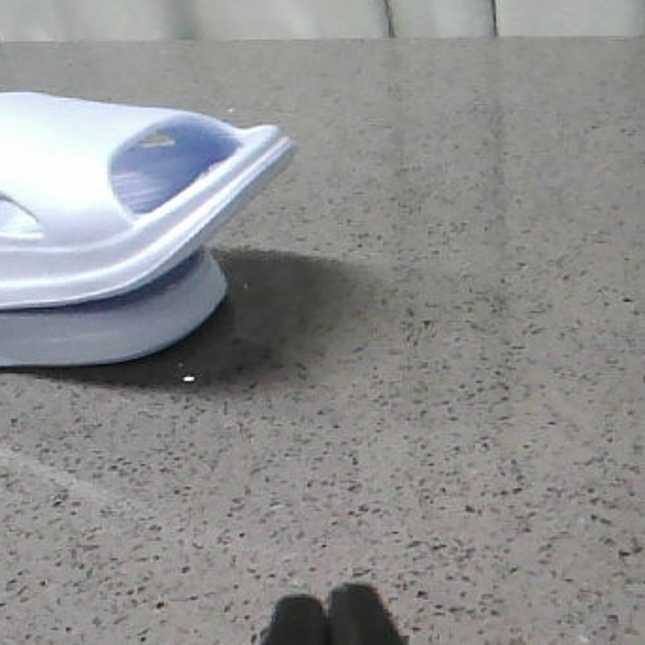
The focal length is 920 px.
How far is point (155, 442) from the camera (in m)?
0.319
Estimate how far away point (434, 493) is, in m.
0.276
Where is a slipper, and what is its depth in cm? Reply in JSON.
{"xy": [40, 234], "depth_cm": 30.8}
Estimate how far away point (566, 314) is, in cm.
33.5
